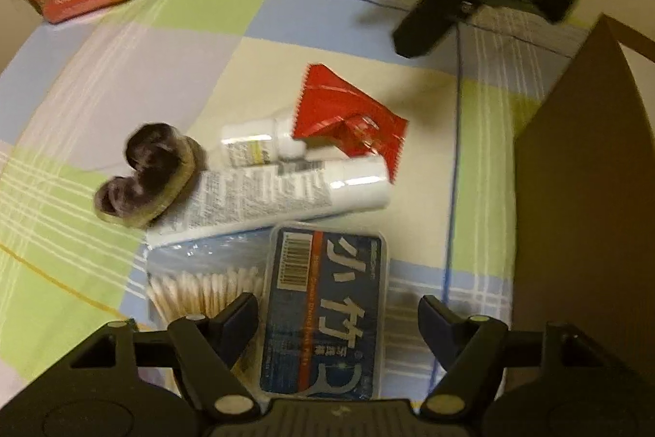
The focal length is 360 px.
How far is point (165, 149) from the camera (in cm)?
16.3
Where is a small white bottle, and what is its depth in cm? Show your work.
Location: (260, 141)
Edge pixels: (225, 153), (291, 134)
Apparent size = √((291 − 225)² + (153 − 134)²) = 69 px
True size ≈ 3.8 cm
Distance from the camera = focal length × true size / apparent size = 360 × 3.8 / 69 = 19.8 cm
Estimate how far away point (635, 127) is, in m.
0.10
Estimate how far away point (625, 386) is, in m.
0.05
